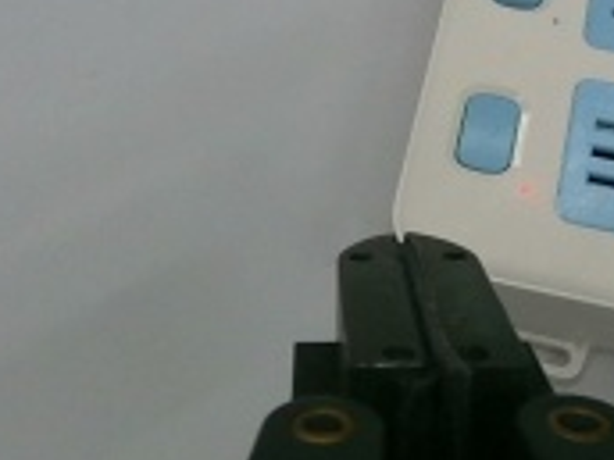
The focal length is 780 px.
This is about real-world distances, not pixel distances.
Let me check the distance from the spot at pixel (262, 251) to the spot at pixel (137, 105).

approx. 5.5 cm

depth from camera for the spot at pixel (565, 112)

approx. 16.0 cm

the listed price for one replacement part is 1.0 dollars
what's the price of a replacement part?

it's listed at 1.0 dollars.

In three-dimensional space, how far apart are the spot at pixel (105, 251) and the small red light at (522, 190)?

approx. 10.0 cm

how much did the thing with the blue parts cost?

i can't tell what it cost from a photo.

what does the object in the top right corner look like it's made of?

hard plastic

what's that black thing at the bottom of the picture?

a robot gripper

